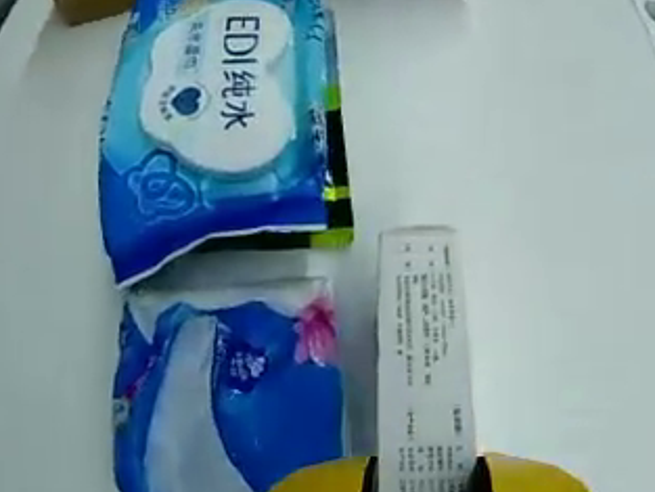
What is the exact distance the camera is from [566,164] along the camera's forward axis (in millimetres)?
220

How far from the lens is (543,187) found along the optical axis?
21.6 cm

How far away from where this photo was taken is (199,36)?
20.2 centimetres

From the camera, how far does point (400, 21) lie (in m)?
0.256

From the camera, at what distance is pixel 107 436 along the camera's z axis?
7.36 inches

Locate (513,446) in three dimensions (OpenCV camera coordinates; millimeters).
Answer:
(83, 95, 177)

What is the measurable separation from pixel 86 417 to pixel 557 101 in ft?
1.053

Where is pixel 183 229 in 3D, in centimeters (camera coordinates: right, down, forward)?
(-5.9, -0.7, 17.4)

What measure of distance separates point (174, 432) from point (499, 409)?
14.1cm

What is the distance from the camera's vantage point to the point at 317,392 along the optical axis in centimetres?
15.1

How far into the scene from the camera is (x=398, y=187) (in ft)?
0.717

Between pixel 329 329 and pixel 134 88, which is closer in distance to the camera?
pixel 329 329

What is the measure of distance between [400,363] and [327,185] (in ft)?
0.371

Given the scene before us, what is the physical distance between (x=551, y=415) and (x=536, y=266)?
7.6cm

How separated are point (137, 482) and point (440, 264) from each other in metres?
0.127

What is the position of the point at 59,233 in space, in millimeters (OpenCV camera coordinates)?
(-157, -9, 221)

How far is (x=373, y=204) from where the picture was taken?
216 mm

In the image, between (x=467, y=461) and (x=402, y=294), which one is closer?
(x=467, y=461)

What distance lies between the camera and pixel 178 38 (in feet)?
0.660

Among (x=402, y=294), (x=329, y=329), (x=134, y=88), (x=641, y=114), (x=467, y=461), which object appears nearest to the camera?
(x=467, y=461)

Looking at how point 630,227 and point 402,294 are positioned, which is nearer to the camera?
point 402,294

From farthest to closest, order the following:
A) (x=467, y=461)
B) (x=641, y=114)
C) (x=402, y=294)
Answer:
(x=641, y=114), (x=402, y=294), (x=467, y=461)

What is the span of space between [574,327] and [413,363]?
4.71 inches
